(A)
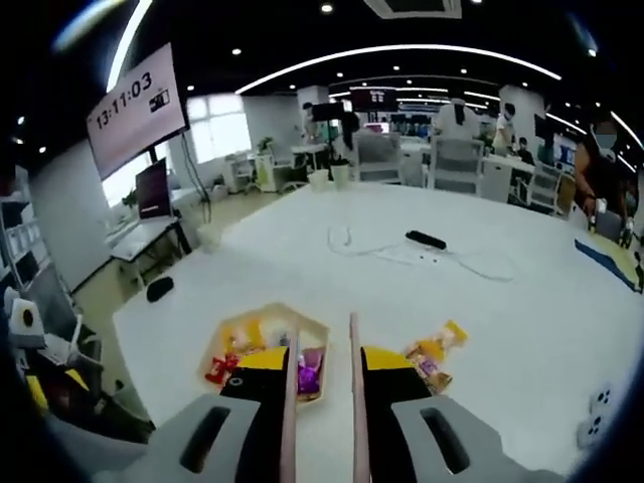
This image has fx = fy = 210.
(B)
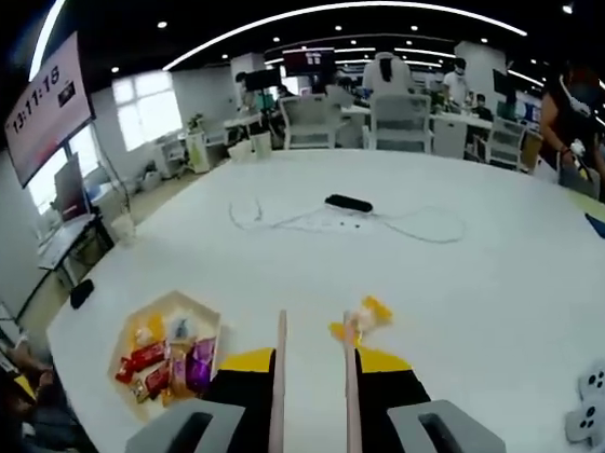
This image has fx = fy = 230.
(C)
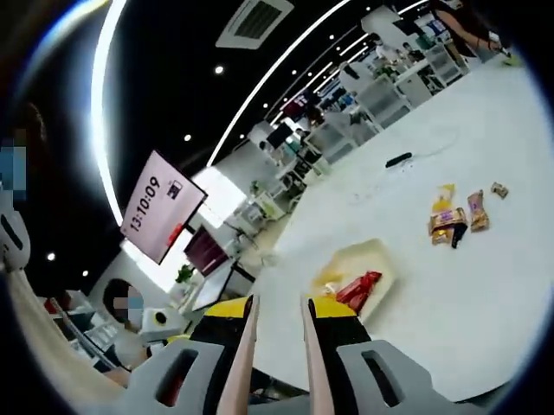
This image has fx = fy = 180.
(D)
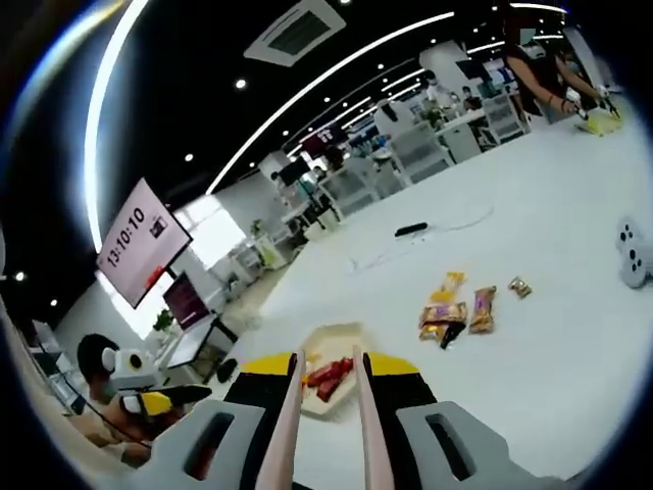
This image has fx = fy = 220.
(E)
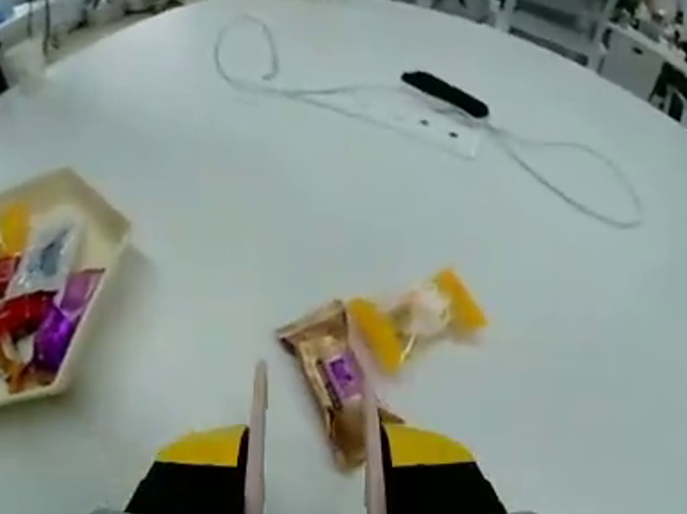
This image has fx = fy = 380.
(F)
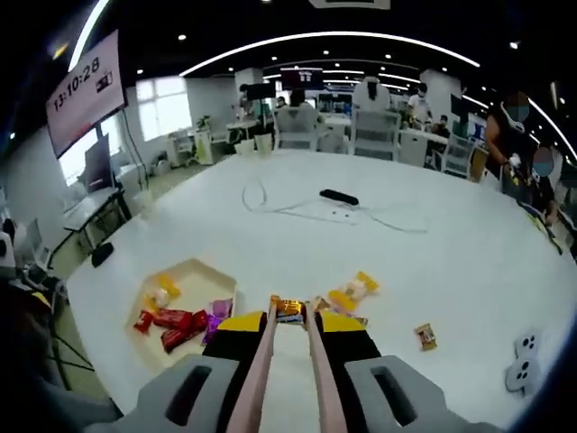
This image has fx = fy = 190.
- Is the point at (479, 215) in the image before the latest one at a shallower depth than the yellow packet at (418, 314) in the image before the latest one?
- Nope
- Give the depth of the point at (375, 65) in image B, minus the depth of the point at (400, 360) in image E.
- 137.2 centimetres
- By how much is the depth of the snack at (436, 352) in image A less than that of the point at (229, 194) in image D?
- 514.0 centimetres
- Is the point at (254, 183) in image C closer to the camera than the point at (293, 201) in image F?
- Nope
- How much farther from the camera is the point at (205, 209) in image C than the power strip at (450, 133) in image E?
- 452.9 centimetres
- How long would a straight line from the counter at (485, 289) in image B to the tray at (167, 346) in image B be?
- 48.0 centimetres
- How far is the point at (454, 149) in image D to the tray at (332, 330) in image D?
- 266.7 centimetres
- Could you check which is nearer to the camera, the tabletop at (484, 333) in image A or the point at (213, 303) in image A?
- The tabletop at (484, 333) in image A
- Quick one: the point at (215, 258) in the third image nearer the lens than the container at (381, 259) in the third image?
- Nope
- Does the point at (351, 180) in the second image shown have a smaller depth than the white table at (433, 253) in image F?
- Nope
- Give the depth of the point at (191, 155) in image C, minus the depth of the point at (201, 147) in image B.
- 64.4 centimetres
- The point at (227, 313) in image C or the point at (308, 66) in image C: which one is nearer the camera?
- The point at (227, 313) in image C
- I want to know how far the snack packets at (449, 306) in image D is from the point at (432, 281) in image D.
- 10.8 centimetres
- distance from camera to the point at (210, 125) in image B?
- 331.4 centimetres
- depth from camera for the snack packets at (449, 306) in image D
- 31.1 centimetres
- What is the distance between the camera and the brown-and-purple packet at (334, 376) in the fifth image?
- 17.8 centimetres
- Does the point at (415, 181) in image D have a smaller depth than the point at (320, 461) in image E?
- Nope
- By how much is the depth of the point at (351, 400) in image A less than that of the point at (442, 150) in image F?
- 163.5 centimetres
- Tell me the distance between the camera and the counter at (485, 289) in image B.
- 26.1 centimetres
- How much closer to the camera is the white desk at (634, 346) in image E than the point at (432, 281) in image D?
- 19.5 centimetres
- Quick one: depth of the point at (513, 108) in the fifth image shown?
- 42.8 centimetres
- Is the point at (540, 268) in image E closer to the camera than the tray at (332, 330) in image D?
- Yep
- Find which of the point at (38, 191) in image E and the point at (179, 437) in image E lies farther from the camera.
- The point at (38, 191) in image E
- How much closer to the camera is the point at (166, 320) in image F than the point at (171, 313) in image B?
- 9.4 centimetres
